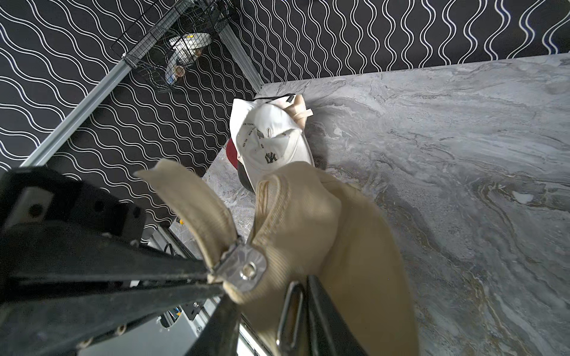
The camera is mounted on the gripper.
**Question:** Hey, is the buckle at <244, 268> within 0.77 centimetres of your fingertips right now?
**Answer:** No.

